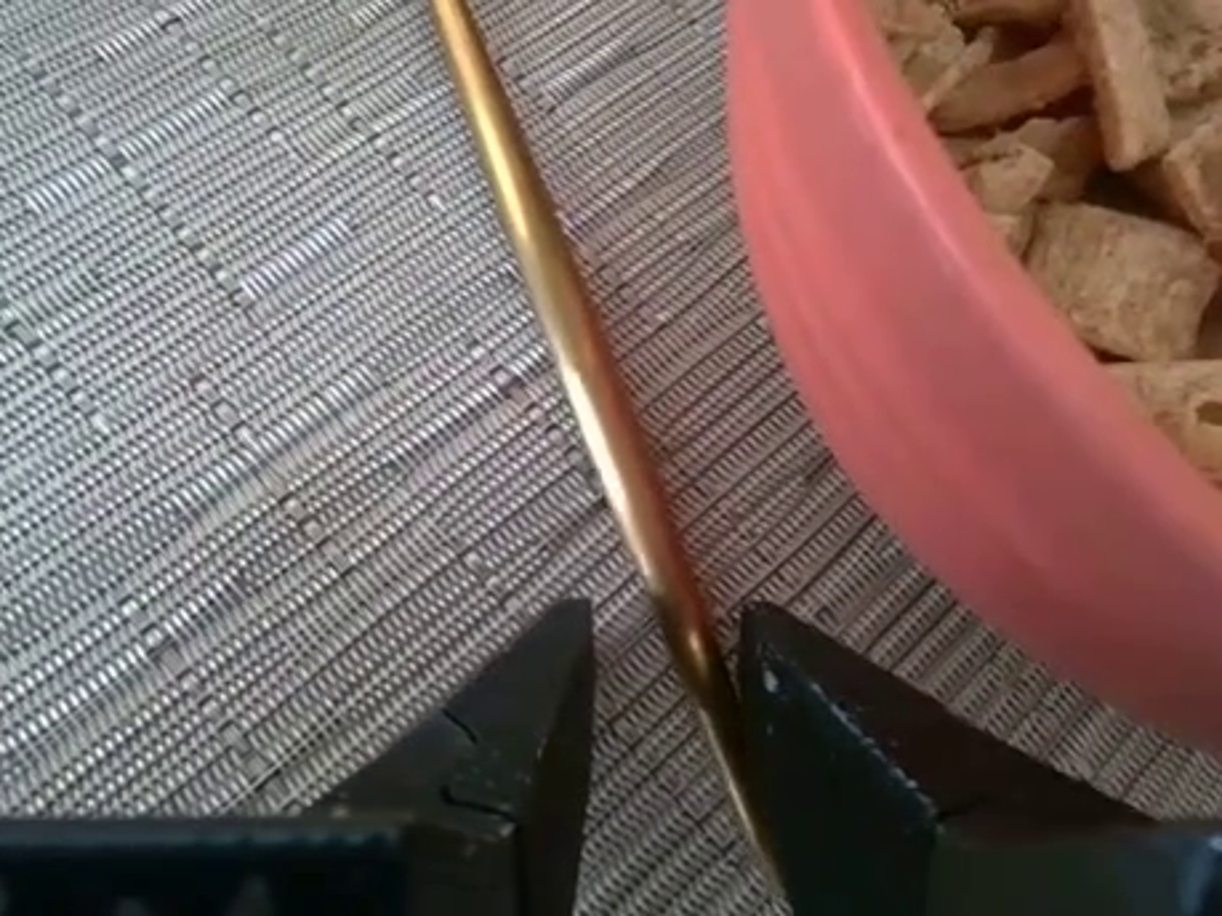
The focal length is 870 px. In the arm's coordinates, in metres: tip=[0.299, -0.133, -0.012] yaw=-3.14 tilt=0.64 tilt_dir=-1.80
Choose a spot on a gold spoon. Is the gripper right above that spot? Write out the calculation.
Gold spoon: at (587, 403)
Going straight down, the gripper lands at: (667, 637)
Error right in the picture ≈ -0.011 m
Error up in the picture ≈ 0.029 m
Picture right, in the arm's axes = (cos(yaw), sin(yaw)) = (cos(-3.14), sin(-3.14)) = (-1.000, -0.002)
Picture up, in the arm's axes = (-sin(yaw), cos(yaw)) = (0.002, -1.000)
Move = error right * picture right + error up * picture up = -0.011 * (-1.000, -0.002) + 0.029 * (0.002, -1.000) = (0.011, -0.029) m
Target = tip + move = (0.299, -0.133) + (0.011, -0.029) = (0.310, -0.162) m
Distance to move = sqrt(0.011^2 + (-0.029)^2) = 0.031 m
Lined up (within 0.02 m)? 0.031 >= 0.02, so no
